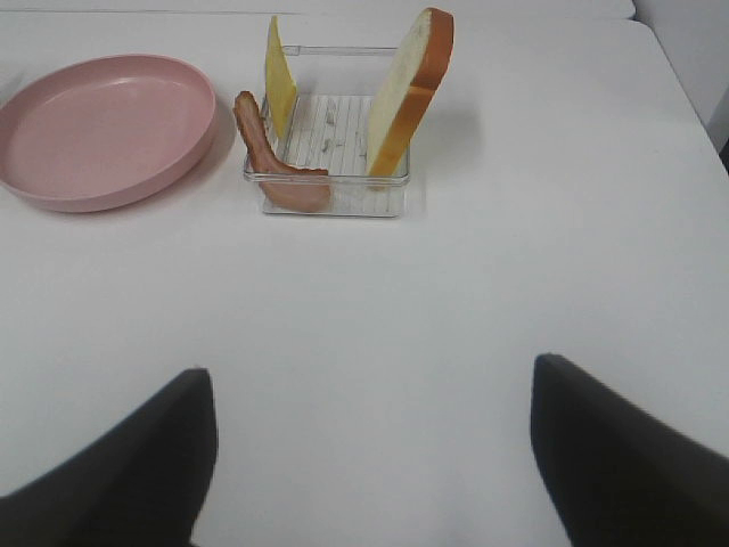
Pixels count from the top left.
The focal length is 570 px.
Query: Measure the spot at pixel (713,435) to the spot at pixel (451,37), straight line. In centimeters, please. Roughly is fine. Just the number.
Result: 32
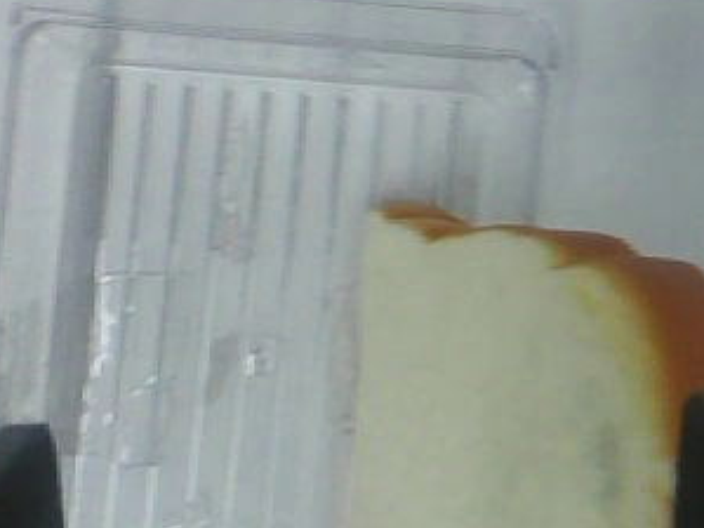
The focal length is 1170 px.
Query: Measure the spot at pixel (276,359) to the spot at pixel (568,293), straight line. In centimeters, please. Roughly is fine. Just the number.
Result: 12
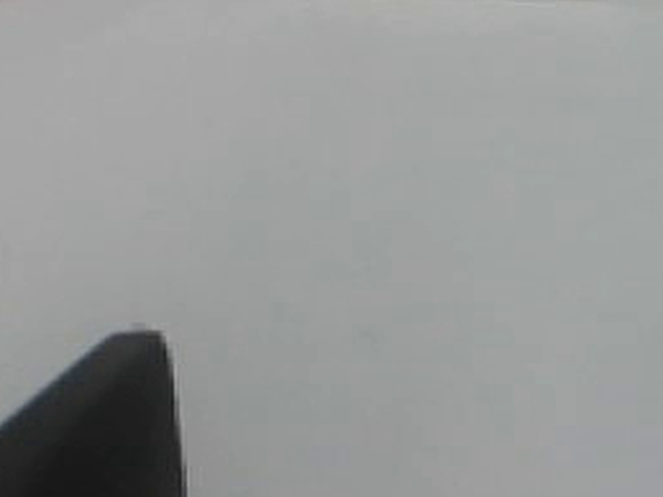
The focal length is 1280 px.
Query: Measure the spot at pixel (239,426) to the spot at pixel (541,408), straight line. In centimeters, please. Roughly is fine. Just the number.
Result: 9
